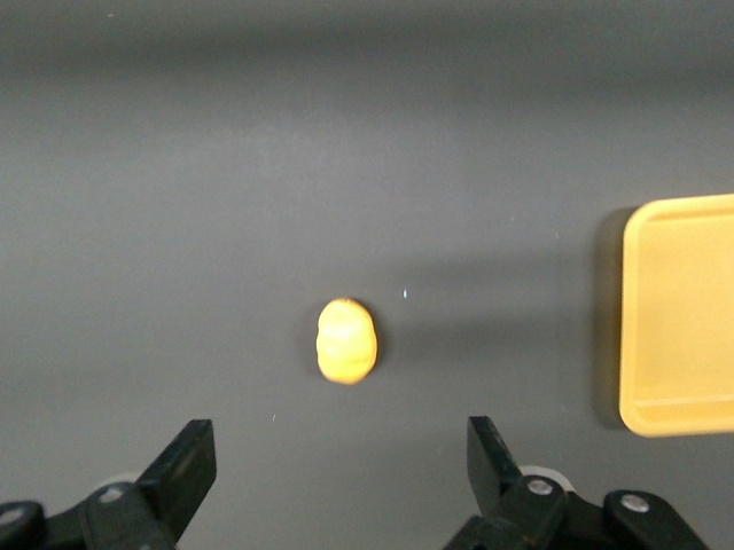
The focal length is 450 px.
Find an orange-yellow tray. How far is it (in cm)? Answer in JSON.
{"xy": [677, 383], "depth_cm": 50.4}
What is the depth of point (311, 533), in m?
0.56
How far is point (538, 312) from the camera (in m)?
0.50
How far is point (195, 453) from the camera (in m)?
0.13
